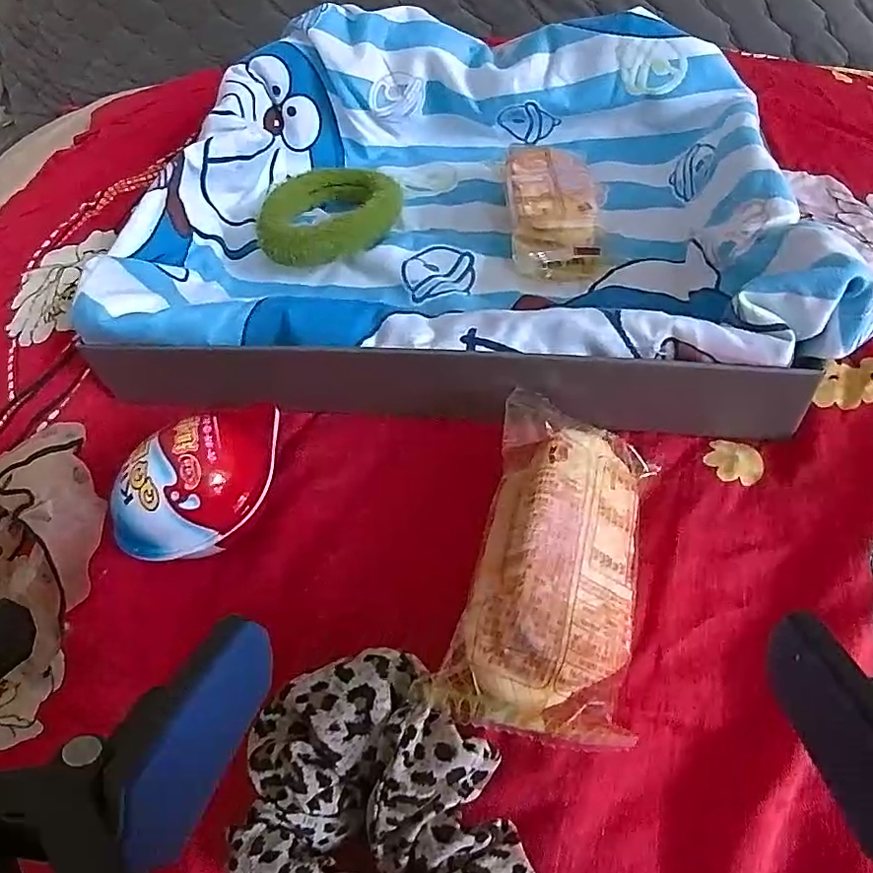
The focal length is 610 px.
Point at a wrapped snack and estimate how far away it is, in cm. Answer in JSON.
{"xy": [552, 211], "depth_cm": 24.0}
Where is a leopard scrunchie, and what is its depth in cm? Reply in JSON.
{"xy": [382, 830], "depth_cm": 12.4}
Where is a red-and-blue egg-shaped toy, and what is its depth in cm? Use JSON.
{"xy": [200, 485], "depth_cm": 17.4}
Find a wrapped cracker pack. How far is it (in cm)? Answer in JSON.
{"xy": [555, 583], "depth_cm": 14.5}
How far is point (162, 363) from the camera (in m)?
0.211
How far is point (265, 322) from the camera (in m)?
0.202
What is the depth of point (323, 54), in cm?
28.5
